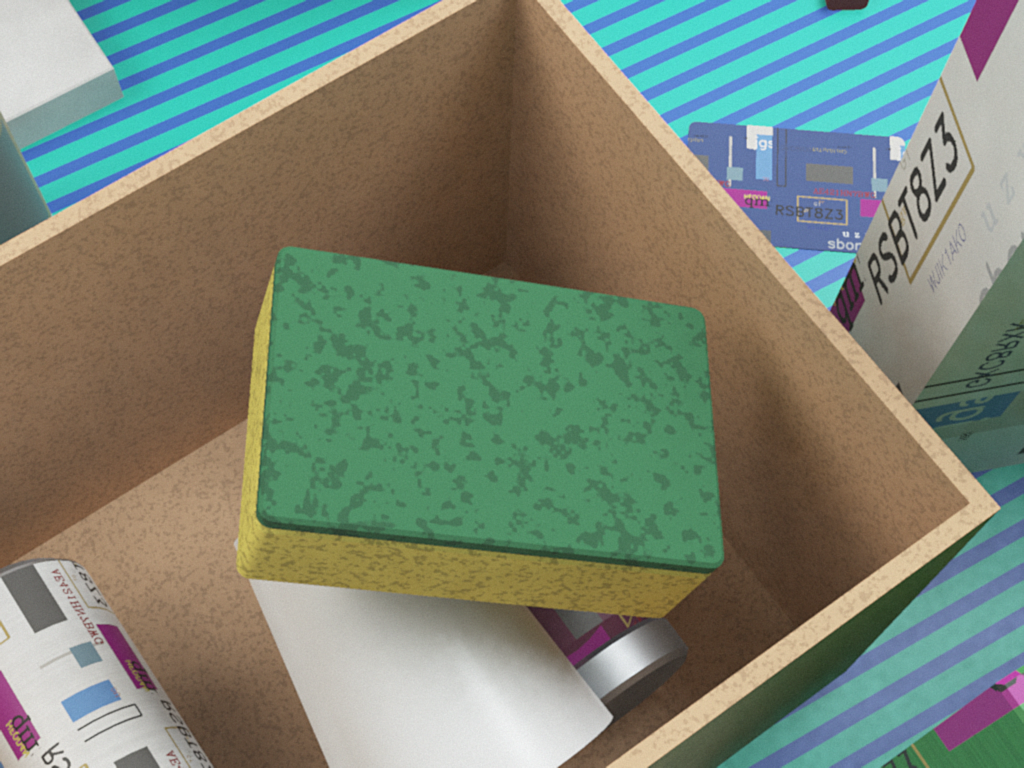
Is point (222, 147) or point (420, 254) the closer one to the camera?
point (222, 147)

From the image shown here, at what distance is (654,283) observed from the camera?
471 millimetres

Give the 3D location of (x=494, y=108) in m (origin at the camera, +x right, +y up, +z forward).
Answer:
(-0.005, 0.087, 0.486)

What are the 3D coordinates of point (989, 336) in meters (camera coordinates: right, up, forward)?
(0.135, 0.013, 0.438)

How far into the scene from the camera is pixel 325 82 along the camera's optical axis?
41.8cm

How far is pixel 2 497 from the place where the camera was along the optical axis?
49.3 centimetres

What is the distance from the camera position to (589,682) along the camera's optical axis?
463 millimetres

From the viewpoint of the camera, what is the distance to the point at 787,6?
2.103 ft

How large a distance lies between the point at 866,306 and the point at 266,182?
0.20 meters

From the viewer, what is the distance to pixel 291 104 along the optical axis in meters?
0.42

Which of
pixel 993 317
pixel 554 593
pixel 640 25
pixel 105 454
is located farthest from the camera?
pixel 640 25

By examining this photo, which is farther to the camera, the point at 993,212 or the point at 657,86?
the point at 657,86

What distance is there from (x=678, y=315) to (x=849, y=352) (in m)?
0.05

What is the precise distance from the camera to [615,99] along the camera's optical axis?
1.385 feet

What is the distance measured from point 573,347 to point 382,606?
86 mm

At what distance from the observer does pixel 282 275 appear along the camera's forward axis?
0.38 metres

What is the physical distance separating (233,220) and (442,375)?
103 mm
